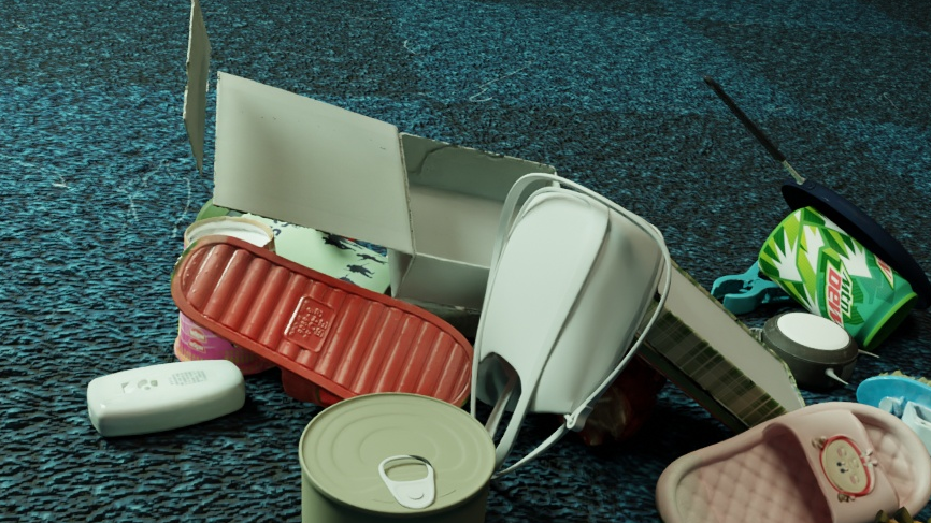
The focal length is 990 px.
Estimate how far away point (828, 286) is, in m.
0.95
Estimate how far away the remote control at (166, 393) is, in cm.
75.7
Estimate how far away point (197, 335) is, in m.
0.77
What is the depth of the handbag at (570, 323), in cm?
71.3
